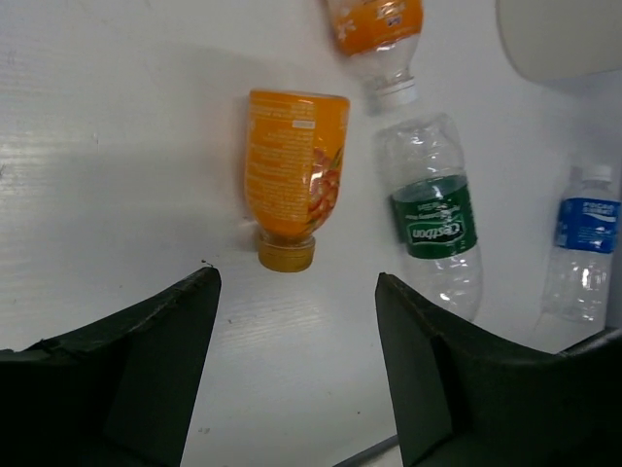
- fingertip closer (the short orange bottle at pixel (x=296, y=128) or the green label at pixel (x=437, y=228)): The short orange bottle.
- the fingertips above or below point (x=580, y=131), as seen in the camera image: Below.
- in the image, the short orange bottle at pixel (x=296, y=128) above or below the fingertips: Above.
